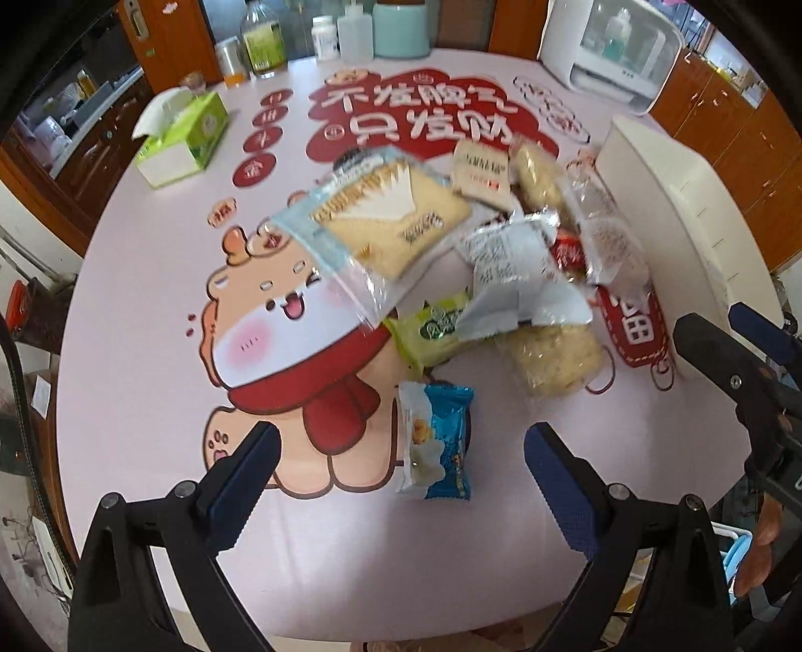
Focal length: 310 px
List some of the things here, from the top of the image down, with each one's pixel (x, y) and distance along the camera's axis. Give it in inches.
green tissue box: [187, 146], 9.9 in
beige snack packet: [480, 172], 9.6 in
beige snack packet: [392, 214], 9.2 in
green snack packet: [427, 338], 8.4 in
round yellow packaged pastry: [556, 360], 7.8 in
blue snack packet: [433, 419], 7.6 in

